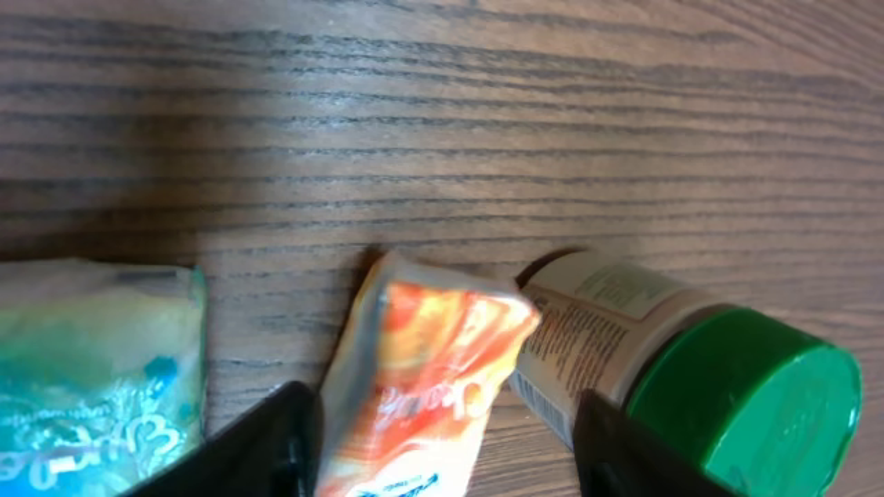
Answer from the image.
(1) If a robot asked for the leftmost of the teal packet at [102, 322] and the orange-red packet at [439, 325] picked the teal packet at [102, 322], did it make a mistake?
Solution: No
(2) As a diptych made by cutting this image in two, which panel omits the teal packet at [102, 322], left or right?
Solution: Right
